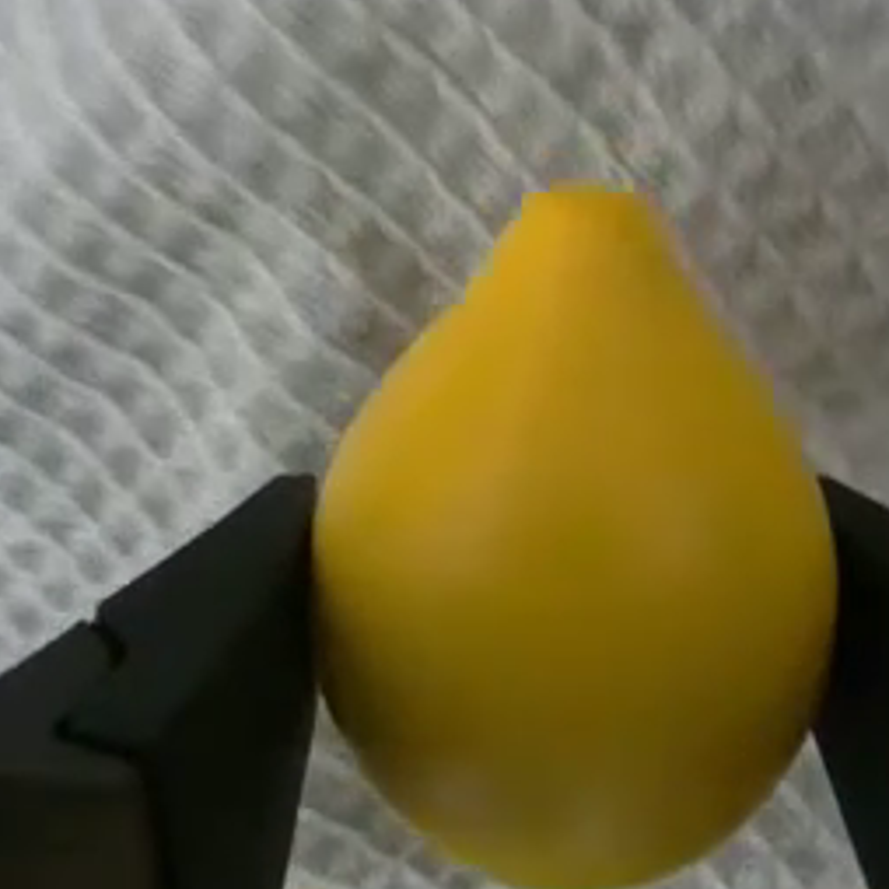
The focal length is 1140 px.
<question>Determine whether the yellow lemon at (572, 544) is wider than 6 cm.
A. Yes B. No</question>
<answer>B</answer>
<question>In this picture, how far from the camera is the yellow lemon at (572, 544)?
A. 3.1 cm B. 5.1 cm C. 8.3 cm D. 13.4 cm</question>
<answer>C</answer>
